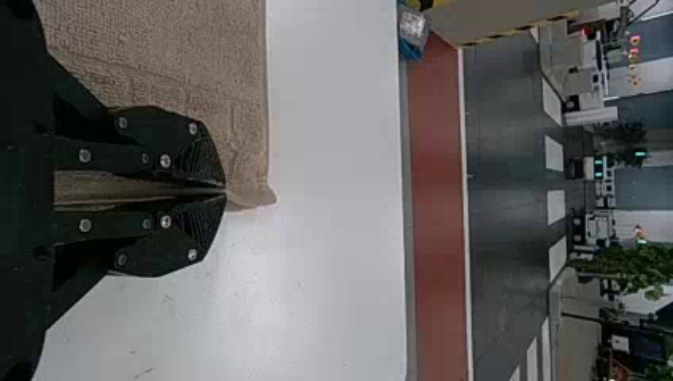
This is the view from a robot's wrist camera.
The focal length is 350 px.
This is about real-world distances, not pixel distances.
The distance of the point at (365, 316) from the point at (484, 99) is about 3.44 m.
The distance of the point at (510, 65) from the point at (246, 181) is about 4.63 m.
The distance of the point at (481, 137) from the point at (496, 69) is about 0.95 m.
